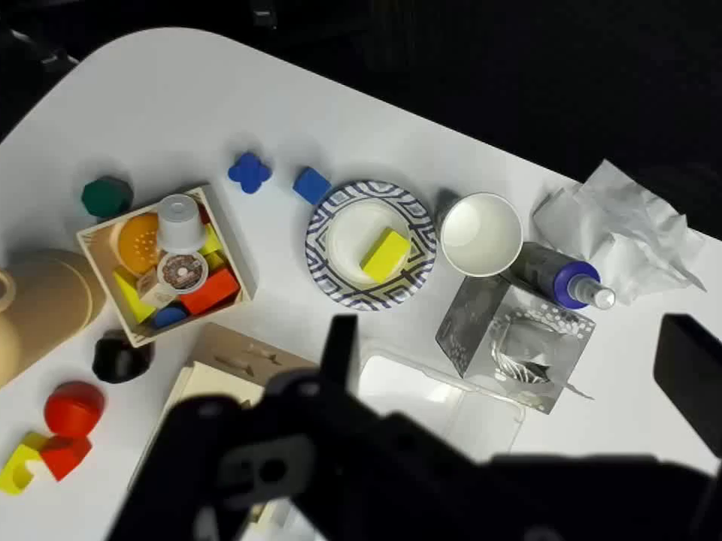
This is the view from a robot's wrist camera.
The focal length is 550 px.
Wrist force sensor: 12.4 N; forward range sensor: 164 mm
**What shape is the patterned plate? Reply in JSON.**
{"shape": "round"}

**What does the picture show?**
A white table seen from above, with colorful blocks, a wooden box of small items, a patterned plate, a white cup, a bottle and crumpled paper on it.

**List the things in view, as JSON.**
["white table", "wooden box of small items", "colorful blocks", "patterned plate", "white cup", "bottle", "tissue box", "crumpled white paper", "clear plastic container", "tan jug-like object", "black gripper"]

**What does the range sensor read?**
164 mm

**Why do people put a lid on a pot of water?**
A lid traps heat, so the water boils faster.

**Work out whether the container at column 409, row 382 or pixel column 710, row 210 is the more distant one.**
Pixel column 710, row 210

